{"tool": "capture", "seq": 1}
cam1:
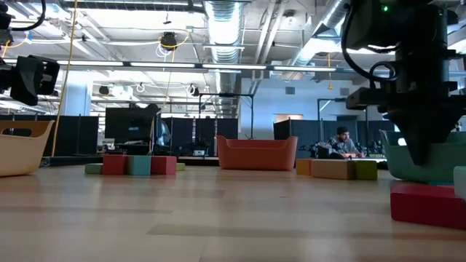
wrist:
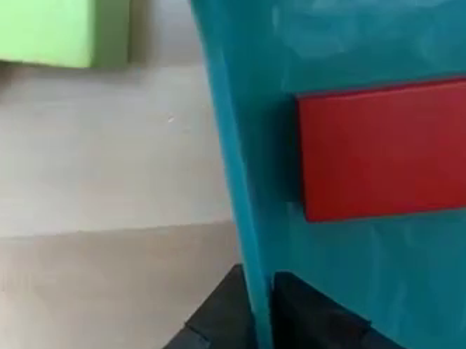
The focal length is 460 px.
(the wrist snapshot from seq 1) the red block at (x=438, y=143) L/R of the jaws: Right.
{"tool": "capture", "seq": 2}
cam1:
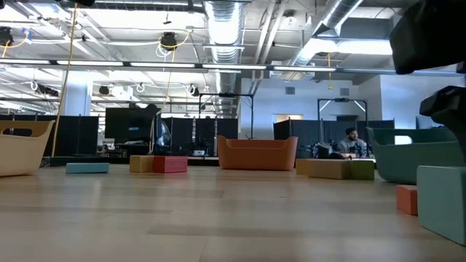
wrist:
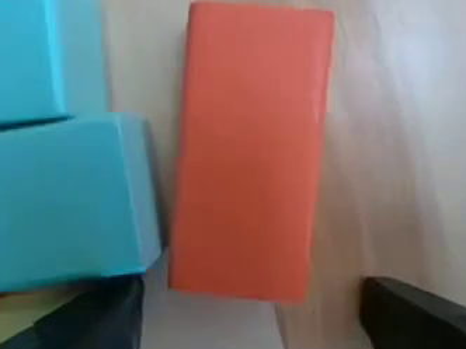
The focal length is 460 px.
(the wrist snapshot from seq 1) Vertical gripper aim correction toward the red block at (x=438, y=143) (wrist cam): Up.
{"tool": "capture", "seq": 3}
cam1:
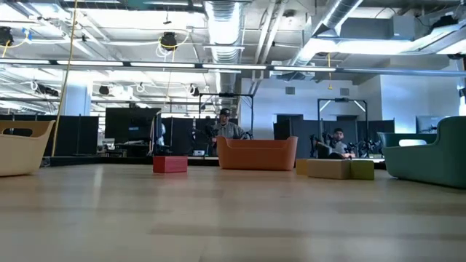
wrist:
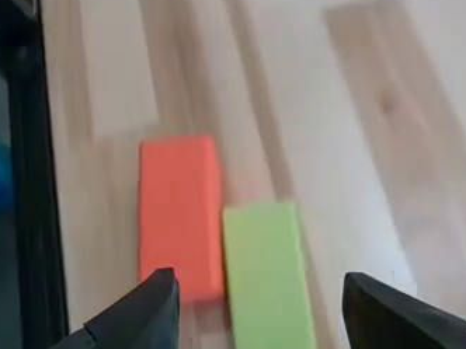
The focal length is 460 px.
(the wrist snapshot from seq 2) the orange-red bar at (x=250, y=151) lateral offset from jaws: 0.5 centimeters left.
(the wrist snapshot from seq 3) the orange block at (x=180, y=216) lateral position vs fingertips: 2.5 centimeters left.
